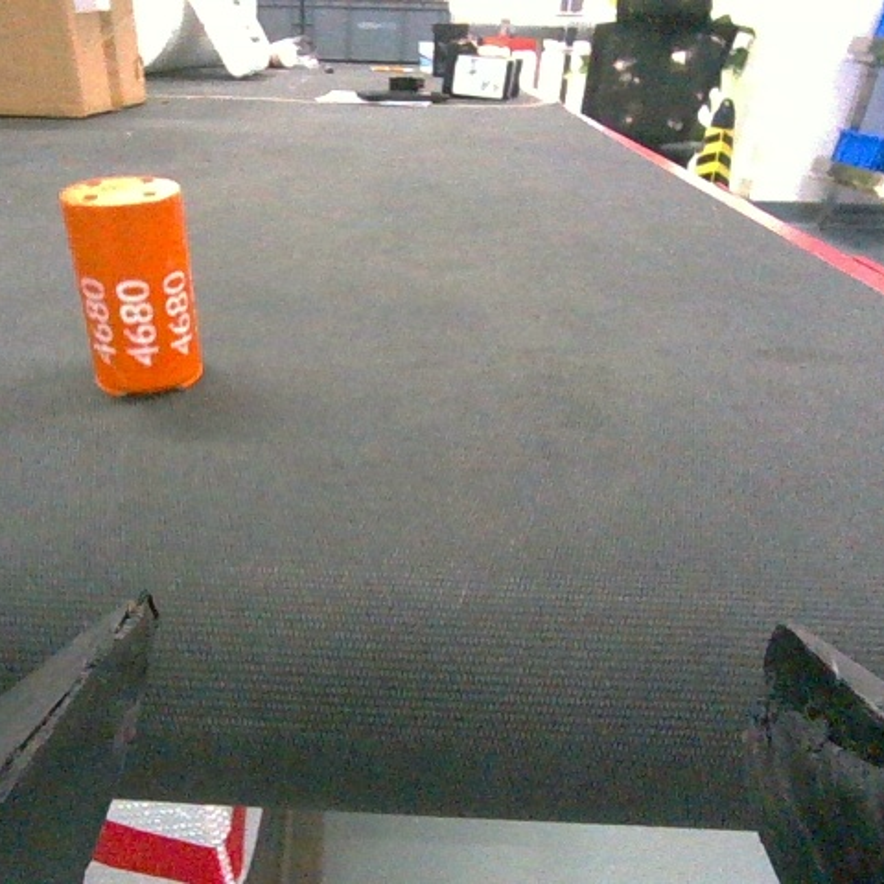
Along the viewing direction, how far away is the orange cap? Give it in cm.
Around 28.6 centimeters.
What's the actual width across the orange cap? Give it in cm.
Around 4.4 centimeters.
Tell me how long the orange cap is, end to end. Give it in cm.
Around 8.8 centimeters.
